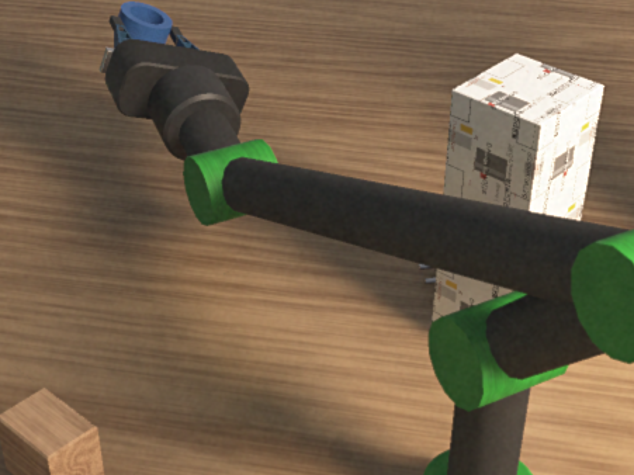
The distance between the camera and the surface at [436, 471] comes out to 70 centimeters.
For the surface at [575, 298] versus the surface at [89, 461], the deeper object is the surface at [89, 461].
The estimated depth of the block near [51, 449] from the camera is 70 centimeters.
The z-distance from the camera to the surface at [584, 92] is 74 centimeters.
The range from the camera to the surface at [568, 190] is 78 centimeters.
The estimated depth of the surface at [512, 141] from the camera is 73 centimeters.
